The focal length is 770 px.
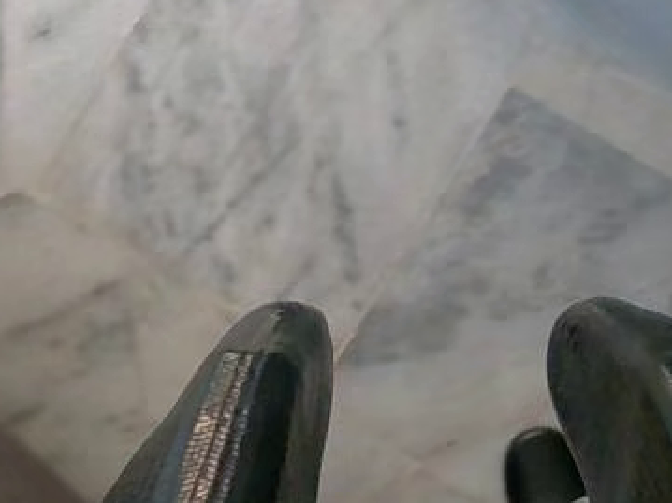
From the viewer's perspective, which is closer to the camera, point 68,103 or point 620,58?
point 620,58

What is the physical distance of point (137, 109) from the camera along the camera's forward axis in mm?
703

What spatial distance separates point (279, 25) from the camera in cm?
68.4

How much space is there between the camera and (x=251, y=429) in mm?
68

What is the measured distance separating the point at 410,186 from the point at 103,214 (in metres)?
0.28

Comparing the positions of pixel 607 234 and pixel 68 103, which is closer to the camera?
pixel 607 234

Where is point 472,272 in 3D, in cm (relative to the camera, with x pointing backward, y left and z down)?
(-64.3, -11.7, 1.8)

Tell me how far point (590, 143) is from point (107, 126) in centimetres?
42.8

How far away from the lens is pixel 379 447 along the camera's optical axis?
64.8 centimetres

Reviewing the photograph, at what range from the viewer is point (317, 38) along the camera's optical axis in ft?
2.22

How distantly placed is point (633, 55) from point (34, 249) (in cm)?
55.8

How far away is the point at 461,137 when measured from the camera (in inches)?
25.62

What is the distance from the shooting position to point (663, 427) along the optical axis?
0.226 feet

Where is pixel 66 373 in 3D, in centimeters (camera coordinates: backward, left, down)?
(-70.7, 24.4, 11.1)

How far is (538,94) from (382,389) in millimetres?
286

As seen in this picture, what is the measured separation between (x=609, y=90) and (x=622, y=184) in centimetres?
8.0

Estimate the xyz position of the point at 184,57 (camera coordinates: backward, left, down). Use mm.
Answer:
(-698, 134, -173)

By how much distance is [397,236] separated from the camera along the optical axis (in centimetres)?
65.6

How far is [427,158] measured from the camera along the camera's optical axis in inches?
25.79

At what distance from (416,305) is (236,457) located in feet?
1.94
